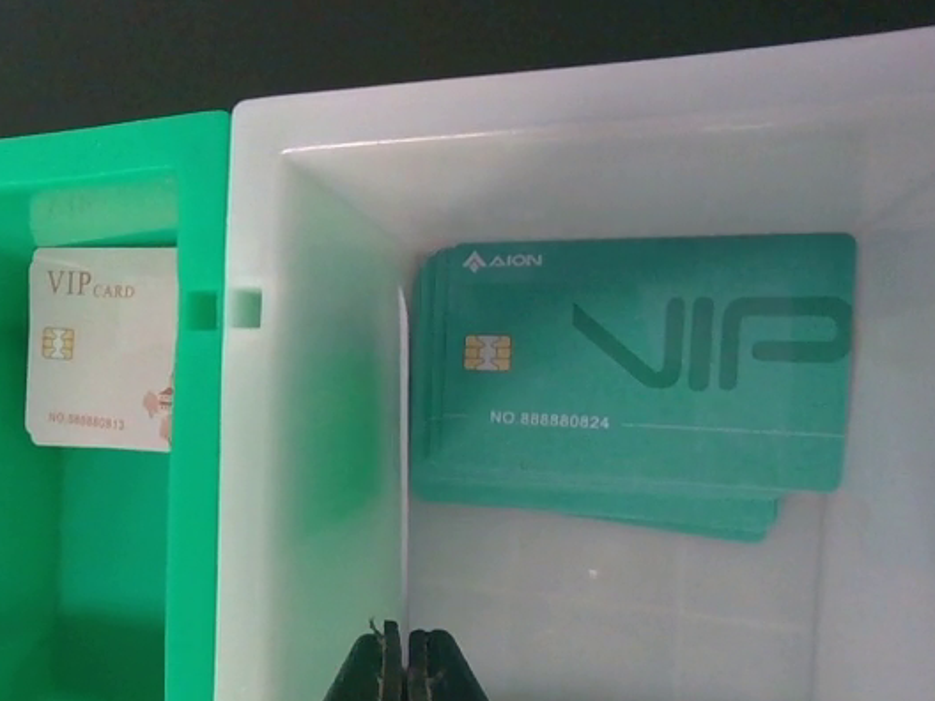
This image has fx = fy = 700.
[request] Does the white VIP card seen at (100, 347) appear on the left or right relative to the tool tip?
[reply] left
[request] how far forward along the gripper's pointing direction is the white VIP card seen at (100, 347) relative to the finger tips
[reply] roughly 11.0 centimeters
